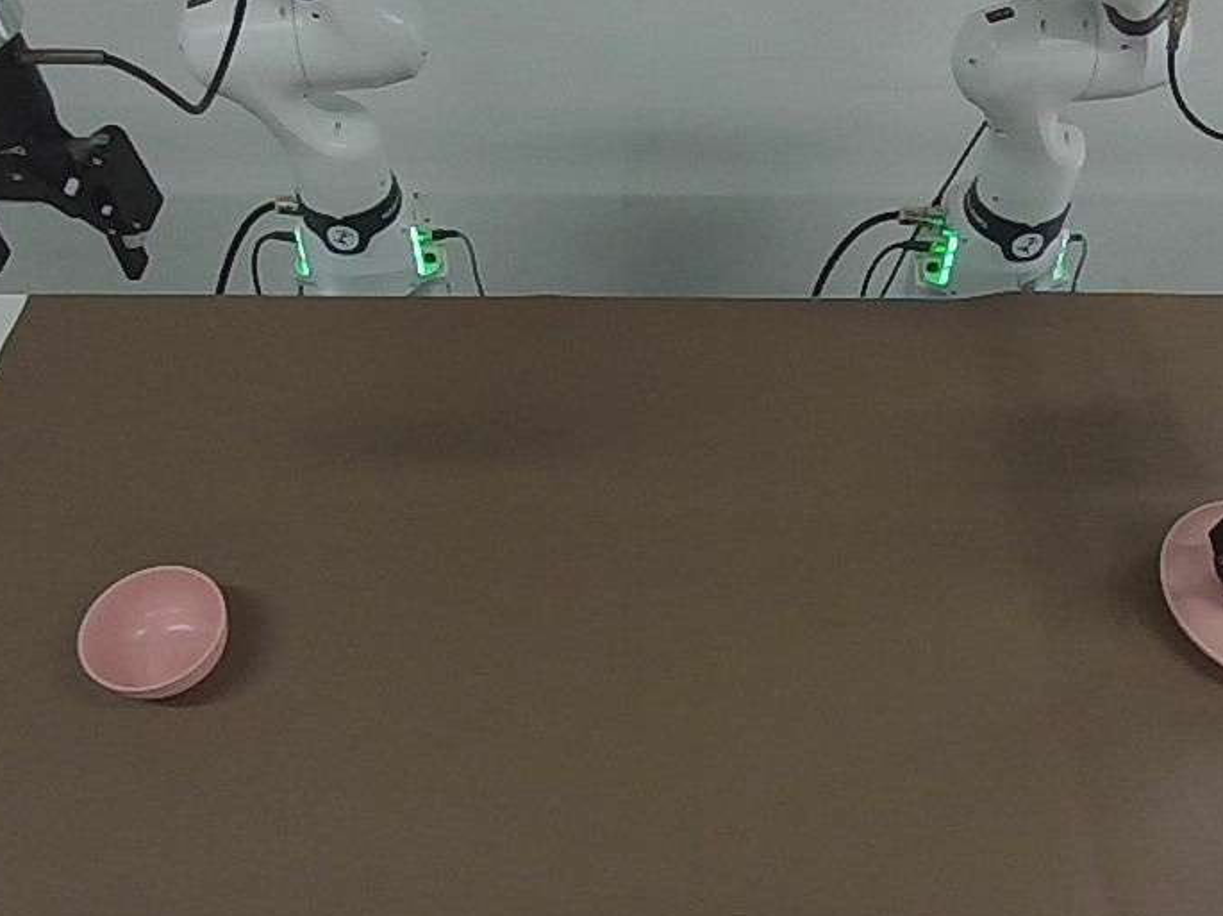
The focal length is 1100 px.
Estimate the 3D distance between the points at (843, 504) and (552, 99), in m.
1.012
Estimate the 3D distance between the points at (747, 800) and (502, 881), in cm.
20.5
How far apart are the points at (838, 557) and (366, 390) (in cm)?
52.3
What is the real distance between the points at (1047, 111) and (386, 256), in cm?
77.4
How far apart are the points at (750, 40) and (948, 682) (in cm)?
113.9
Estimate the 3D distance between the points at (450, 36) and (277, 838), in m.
1.258
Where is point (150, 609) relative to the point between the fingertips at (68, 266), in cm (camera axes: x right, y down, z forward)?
-6.9, 24.9, 26.2
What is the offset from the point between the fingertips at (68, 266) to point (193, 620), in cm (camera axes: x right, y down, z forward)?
-3.2, 25.9, 26.5
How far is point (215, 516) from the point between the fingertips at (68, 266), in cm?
39.0
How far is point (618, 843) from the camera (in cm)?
87.7
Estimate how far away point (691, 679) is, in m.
0.962
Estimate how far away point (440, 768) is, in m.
0.912
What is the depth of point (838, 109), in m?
1.784
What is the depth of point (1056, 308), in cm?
122.8
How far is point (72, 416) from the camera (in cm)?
113.2
